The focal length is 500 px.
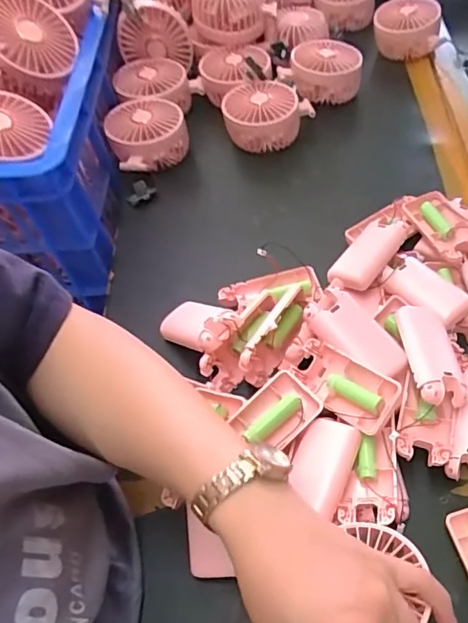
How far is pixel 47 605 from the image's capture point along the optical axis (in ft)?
0.85

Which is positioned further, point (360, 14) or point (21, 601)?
point (360, 14)

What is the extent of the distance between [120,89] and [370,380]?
51.1cm

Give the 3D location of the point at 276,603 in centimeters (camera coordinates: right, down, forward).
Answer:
(2.1, 14.8, 22.5)

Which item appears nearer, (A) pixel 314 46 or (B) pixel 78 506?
(B) pixel 78 506

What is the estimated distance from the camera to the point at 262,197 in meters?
0.63

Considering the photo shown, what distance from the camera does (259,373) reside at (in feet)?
1.43

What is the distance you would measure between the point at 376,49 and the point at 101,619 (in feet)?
2.54

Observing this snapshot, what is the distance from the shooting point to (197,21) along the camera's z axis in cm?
74.7

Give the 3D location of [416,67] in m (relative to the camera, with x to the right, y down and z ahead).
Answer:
(0.258, -0.316, 0.722)

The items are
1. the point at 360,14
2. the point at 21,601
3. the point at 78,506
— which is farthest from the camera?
the point at 360,14

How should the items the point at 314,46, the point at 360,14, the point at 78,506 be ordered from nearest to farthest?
the point at 78,506 < the point at 314,46 < the point at 360,14

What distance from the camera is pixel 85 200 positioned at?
0.59m

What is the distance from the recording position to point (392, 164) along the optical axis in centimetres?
60.9

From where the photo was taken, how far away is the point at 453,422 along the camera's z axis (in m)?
0.36

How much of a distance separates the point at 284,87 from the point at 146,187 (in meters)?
0.21

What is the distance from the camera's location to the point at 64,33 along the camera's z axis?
0.65m

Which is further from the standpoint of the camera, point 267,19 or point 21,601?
point 267,19

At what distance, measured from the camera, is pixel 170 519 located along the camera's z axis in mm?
371

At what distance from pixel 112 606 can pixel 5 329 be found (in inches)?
7.39

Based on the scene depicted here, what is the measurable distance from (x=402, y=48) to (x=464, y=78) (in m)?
0.10

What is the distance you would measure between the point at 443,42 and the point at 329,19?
17.6 cm

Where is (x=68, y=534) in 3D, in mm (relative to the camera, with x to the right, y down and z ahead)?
(-92, 132, 290)
